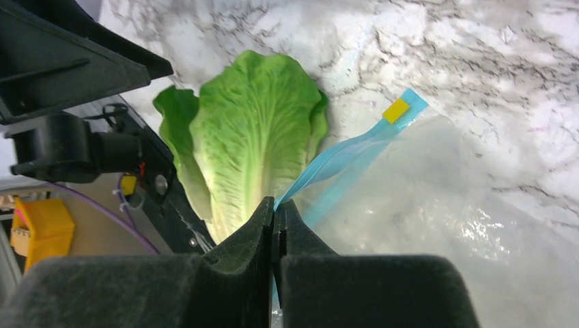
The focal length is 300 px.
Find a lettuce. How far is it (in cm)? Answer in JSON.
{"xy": [242, 133], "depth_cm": 23.7}
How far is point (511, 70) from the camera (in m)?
0.195
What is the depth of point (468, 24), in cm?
20.7
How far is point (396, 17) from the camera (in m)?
0.235
